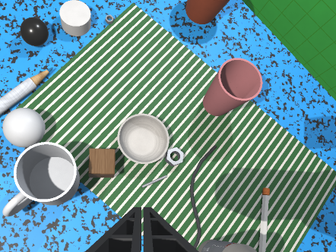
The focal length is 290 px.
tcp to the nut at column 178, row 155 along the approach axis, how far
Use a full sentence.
The axial distance from the jaws to the nut at column 178, row 155 is 31.9 cm.
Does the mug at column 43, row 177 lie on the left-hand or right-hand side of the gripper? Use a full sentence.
In the photo, the mug at column 43, row 177 is found to the left of the gripper.
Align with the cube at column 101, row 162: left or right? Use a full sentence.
The cube at column 101, row 162 lies to the gripper's left.
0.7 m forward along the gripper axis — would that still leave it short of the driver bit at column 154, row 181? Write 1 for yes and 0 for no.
0
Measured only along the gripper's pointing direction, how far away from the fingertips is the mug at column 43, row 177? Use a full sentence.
For the fingertips to be even with the mug at column 43, row 177, the arm must advance 28.0 cm.
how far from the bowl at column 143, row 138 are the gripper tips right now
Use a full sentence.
The straight-line distance between the gripper tips and the bowl at column 143, row 138 is 32.4 cm.
